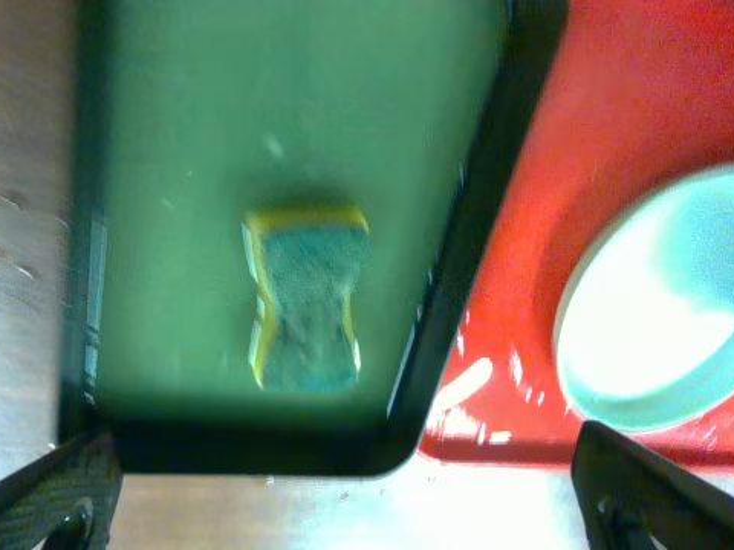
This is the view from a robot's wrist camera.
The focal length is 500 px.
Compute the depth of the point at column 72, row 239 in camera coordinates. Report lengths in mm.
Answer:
231 mm.
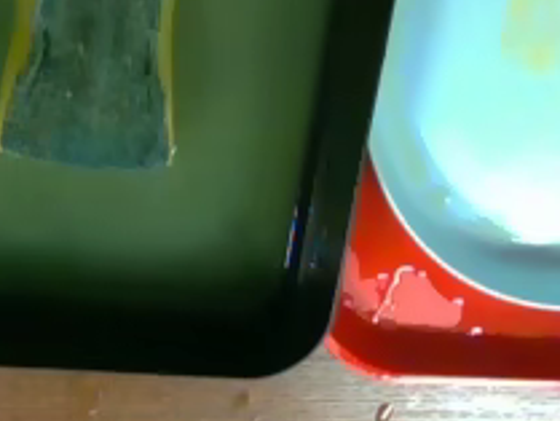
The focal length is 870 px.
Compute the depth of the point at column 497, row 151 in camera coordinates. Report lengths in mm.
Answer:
320 mm.
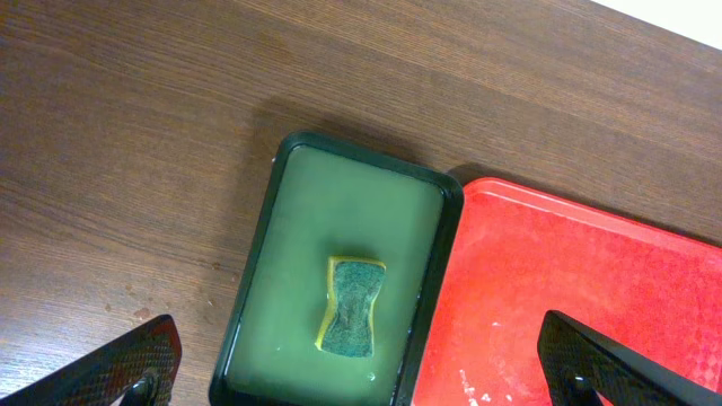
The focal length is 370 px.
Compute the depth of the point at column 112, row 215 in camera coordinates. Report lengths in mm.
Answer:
352 mm.
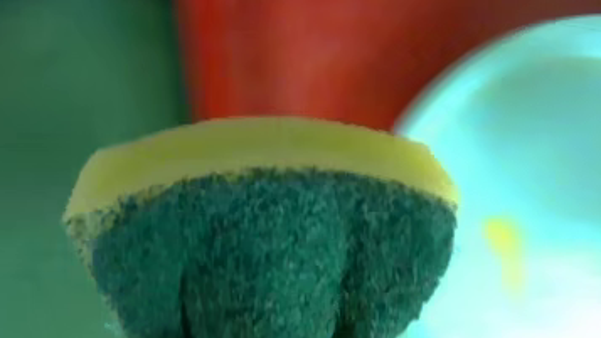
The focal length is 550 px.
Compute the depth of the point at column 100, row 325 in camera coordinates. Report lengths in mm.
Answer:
214 mm.
